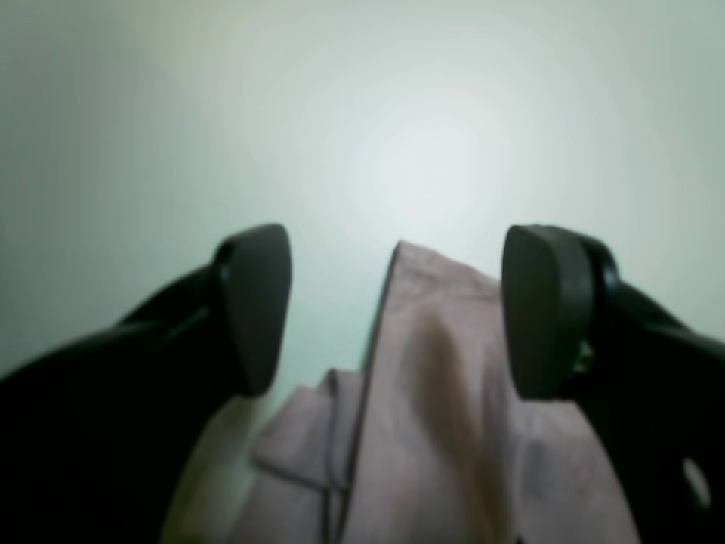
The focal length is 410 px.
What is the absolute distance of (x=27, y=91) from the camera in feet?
0.67

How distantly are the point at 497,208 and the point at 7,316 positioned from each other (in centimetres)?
22.3

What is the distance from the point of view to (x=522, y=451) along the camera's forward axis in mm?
166

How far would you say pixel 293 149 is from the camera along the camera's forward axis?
19.8 centimetres

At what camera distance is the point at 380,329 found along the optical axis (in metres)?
0.18

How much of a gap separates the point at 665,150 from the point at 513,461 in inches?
6.63

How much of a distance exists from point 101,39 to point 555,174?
22.9cm

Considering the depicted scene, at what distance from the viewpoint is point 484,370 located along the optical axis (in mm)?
174

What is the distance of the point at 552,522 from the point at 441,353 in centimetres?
8.5

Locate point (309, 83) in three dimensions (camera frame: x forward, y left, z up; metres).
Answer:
(0.203, 0.025, 0.091)

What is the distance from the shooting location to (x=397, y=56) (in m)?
0.20

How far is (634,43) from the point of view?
0.20 m

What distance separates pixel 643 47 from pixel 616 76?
2.4 cm

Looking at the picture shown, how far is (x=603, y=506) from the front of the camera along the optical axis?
0.536 ft

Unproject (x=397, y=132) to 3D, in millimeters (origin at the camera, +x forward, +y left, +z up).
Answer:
(198, -17, 67)

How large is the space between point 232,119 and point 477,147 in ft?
0.39

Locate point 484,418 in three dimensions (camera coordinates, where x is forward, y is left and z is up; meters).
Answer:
(0.171, -0.053, -0.063)

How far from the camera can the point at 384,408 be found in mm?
175
